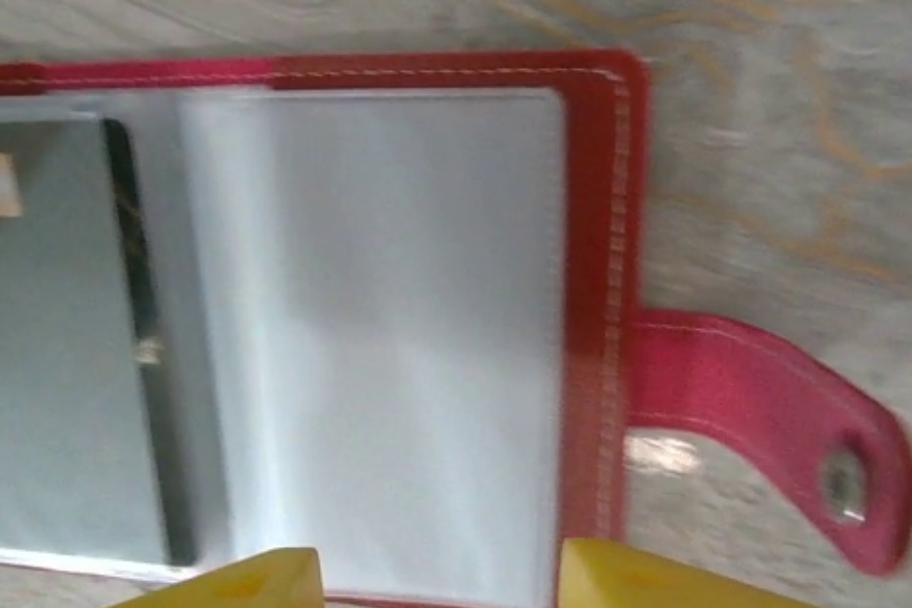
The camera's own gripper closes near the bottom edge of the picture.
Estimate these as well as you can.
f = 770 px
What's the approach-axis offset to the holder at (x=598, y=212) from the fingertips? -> 1.8 inches in the pointing direction.
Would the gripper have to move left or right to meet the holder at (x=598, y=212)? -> I'd say right.
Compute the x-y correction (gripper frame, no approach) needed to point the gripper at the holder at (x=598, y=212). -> It's 1.0 inches to the right and 1.2 inches up in the gripper's frame.
